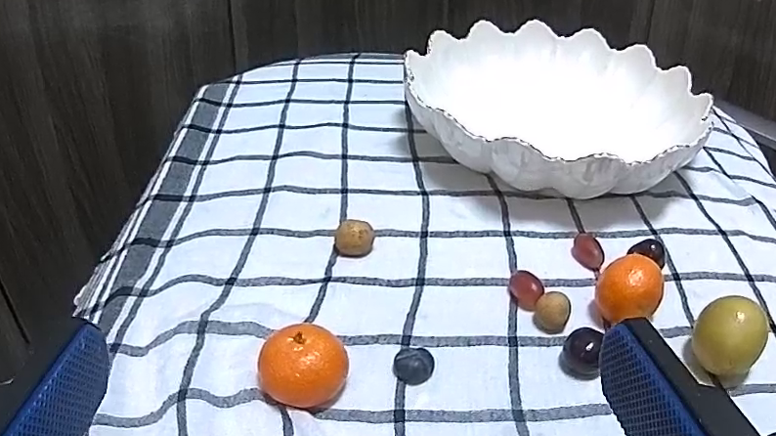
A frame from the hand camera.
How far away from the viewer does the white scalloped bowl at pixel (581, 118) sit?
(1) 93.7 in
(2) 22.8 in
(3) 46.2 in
2
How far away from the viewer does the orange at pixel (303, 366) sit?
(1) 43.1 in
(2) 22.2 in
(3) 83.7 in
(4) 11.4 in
4
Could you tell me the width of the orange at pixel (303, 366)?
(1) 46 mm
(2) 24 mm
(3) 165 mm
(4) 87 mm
1
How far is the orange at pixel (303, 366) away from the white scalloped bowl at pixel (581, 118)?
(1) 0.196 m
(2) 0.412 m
2
